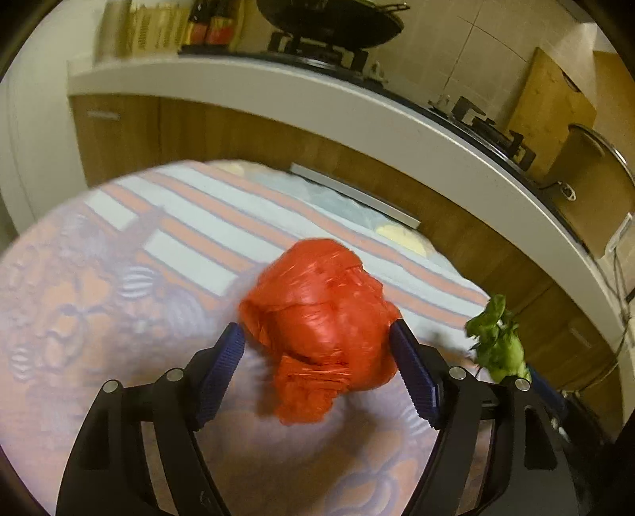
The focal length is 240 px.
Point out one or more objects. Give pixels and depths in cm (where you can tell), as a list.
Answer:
- patterned tablecloth (99, 298)
- held stalk (500, 349): 10.6 cm
- crumpled red plastic bag (313, 294): 9.8 cm

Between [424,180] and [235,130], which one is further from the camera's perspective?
[235,130]

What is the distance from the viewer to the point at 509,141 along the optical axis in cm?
32.3

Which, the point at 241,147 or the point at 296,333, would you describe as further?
the point at 241,147

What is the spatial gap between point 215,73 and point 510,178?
32.5 centimetres

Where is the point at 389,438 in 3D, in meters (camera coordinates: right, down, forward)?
(0.042, 0.102, 0.111)

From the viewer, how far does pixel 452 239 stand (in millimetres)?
239

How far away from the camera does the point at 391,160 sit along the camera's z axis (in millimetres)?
198

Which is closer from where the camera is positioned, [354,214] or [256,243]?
[256,243]

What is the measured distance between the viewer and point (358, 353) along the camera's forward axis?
0.321 feet

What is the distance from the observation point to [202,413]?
62 millimetres

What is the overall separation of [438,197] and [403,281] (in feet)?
0.32

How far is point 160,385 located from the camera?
6.2 centimetres

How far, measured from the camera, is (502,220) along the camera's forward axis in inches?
7.45

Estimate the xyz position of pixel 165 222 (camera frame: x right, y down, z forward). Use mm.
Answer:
(-113, -30, 155)

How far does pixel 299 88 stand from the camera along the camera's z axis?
17.6 centimetres

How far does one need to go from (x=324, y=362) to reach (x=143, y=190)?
0.648 ft

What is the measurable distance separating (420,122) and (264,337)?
196 millimetres
